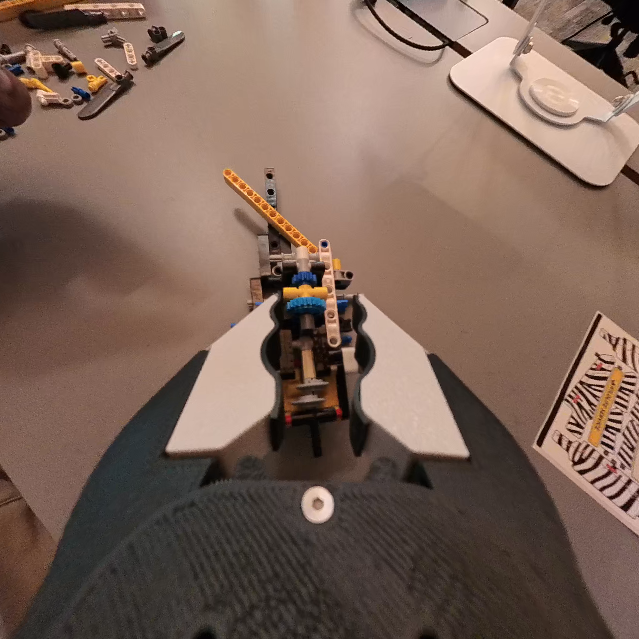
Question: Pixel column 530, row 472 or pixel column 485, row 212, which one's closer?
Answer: Should be pixel column 530, row 472.

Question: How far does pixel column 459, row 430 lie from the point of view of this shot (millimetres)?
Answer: That's 67 mm.

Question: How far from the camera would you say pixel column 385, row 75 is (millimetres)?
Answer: Maybe 308 mm.

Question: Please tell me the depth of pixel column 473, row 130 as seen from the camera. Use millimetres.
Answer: 299 mm, roughly.

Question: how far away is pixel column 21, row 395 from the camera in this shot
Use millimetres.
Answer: Approximately 157 mm.

